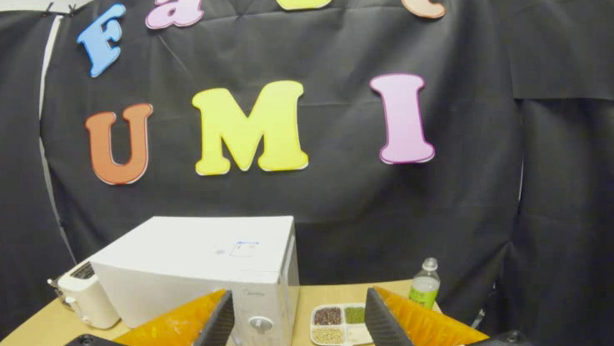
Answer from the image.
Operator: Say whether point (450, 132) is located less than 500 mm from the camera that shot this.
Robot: no
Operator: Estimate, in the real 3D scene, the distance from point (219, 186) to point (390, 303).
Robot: 737 mm
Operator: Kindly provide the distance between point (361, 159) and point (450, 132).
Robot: 291 mm
